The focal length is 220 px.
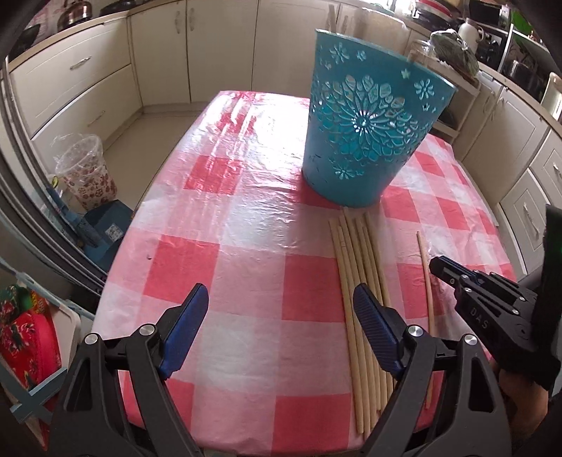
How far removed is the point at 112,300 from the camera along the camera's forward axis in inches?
5.04

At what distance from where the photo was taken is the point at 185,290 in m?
0.150

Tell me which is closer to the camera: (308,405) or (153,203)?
(308,405)

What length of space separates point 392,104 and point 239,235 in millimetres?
160

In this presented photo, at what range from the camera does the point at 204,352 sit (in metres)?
0.126

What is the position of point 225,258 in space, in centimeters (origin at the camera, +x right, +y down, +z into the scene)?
(-4.4, 2.4, 17.1)

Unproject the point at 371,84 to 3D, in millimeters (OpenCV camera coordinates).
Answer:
(62, -96, 111)

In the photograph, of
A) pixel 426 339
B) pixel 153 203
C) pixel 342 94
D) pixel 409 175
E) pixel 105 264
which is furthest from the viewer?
pixel 105 264

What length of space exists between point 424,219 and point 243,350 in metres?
0.248

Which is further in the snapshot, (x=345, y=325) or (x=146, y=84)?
(x=146, y=84)

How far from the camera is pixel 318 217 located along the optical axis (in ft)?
0.684

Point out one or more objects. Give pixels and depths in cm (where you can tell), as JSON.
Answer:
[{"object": "lined waste bin", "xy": [86, 172]}, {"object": "red-and-white checked table", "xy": [225, 267], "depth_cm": 16.6}, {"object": "blue dustpan", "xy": [105, 229], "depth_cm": 61.9}, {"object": "teal cut-out basket", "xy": [365, 130], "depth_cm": 14.2}]

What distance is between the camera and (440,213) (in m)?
0.237

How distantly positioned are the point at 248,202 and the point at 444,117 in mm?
1152

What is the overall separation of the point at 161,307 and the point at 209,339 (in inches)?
1.75

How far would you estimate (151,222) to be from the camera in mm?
177

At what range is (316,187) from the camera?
223 millimetres

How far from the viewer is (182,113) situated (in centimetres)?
111.0
